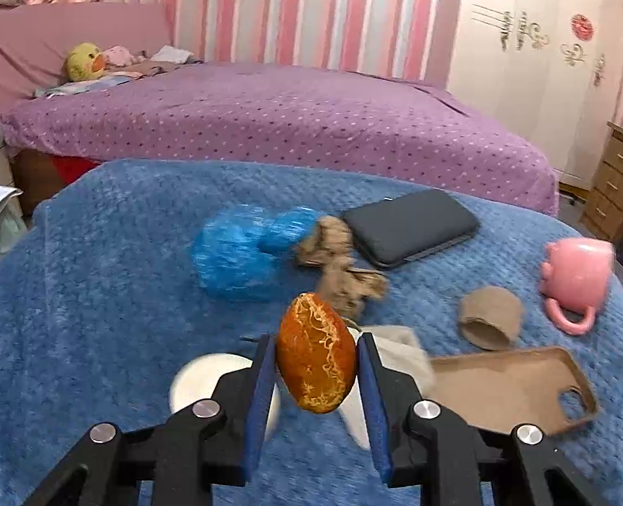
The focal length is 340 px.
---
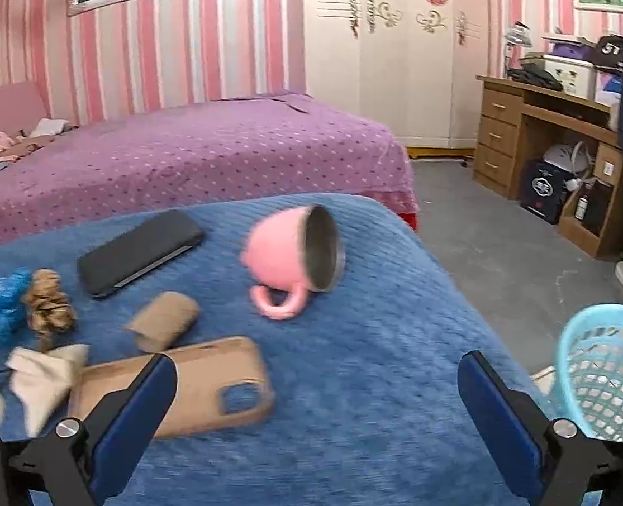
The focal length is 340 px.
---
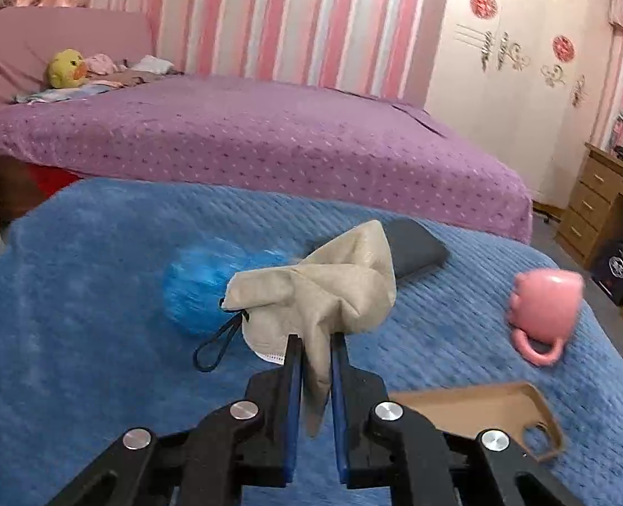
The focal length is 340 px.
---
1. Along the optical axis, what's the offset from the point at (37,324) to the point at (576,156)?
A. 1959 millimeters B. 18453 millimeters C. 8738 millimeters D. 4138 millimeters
A. 1959 millimeters
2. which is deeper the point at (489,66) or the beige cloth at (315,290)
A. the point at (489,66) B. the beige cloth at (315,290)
A. the point at (489,66)
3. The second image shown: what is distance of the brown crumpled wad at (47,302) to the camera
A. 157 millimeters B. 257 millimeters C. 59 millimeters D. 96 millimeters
B. 257 millimeters
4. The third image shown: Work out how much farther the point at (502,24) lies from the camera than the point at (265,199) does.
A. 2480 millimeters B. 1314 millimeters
B. 1314 millimeters
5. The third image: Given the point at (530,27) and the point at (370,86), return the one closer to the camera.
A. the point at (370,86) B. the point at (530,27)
B. the point at (530,27)
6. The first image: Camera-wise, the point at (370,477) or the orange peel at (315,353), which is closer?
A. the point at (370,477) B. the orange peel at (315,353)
B. the orange peel at (315,353)
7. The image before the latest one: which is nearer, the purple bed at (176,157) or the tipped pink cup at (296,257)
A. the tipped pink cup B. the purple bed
A. the tipped pink cup
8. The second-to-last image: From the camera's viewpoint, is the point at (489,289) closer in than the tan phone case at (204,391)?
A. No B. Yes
A. No
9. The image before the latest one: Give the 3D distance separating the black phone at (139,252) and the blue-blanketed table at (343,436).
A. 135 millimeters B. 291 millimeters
B. 291 millimeters
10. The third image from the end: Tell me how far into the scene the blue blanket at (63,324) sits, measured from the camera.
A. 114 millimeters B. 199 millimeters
B. 199 millimeters
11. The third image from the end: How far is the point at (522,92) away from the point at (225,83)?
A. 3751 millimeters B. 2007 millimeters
B. 2007 millimeters
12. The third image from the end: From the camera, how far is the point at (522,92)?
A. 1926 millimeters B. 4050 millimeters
A. 1926 millimeters
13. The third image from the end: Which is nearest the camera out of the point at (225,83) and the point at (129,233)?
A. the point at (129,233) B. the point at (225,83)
A. the point at (129,233)
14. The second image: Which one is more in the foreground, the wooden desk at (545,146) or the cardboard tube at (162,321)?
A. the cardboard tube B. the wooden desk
A. the cardboard tube
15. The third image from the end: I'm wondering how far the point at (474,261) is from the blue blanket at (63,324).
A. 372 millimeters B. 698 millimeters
A. 372 millimeters
